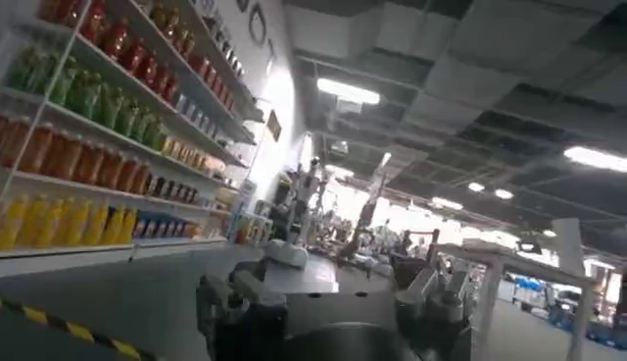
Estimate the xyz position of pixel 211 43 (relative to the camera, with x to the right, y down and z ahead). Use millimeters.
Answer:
(-778, -1045, 2360)

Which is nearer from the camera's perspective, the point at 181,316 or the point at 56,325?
the point at 56,325

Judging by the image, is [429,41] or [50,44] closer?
[50,44]

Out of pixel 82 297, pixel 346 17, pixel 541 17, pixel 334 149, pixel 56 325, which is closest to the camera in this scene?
pixel 56 325

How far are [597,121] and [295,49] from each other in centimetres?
477.5

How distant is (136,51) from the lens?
1727 millimetres

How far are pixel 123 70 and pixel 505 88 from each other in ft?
14.78

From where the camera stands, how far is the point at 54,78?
4.297 ft

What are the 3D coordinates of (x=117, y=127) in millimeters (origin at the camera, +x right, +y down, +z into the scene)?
(-1128, -336, 1812)

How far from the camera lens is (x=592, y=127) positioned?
457.5 centimetres

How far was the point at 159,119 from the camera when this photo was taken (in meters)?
2.19

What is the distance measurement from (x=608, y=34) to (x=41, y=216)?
16.983 ft

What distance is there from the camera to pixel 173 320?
4.845 ft

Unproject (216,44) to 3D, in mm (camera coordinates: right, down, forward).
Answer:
(-744, -1041, 2369)

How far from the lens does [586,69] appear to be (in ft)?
12.43

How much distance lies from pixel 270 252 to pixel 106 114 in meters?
3.38

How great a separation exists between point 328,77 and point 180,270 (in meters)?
5.15

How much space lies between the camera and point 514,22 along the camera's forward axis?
320.3 cm

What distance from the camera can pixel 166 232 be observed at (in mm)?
2860

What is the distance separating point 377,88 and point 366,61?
2.555ft

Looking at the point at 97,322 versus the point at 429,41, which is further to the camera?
the point at 429,41

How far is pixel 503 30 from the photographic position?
337.5cm

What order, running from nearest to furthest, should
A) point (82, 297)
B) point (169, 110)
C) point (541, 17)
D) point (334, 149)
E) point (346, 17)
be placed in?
point (82, 297) → point (169, 110) → point (541, 17) → point (346, 17) → point (334, 149)
